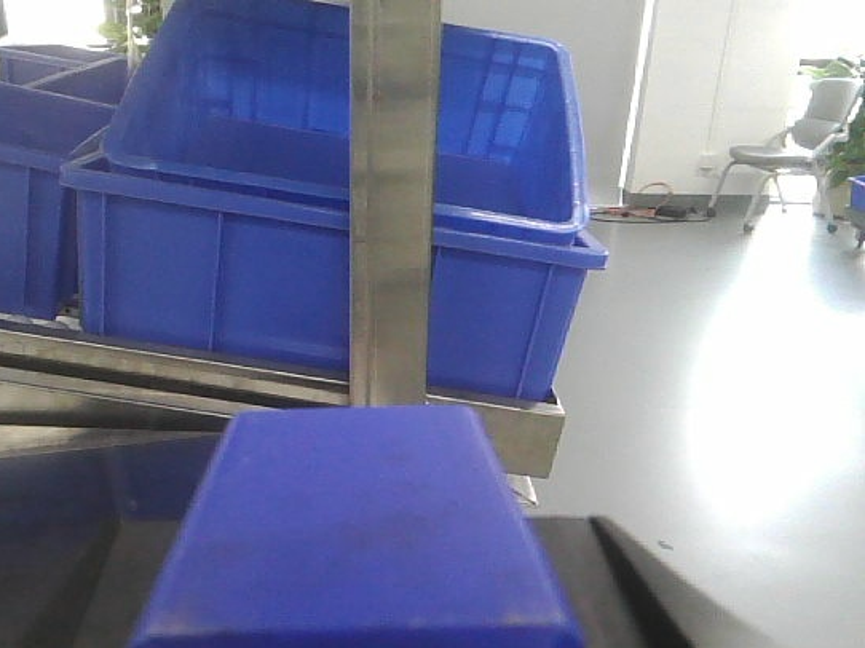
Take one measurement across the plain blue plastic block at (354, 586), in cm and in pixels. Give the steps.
True size ≈ 3.9 cm
Edges: (155, 586), (557, 586)
Apparent size = 557 - 155 = 402 px
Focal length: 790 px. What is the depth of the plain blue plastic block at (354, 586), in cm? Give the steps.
Distance from the camera = focal length · true size / apparent size = 790 · 3.9 / 402 = 7.7 cm
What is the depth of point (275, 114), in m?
1.016
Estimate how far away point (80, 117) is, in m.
0.940
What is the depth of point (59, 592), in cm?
9.8
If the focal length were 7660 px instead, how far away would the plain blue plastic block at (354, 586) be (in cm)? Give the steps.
Distance from the camera = focal length · true size / apparent size = 7660 · 3.9 / 402 = 74.3 cm
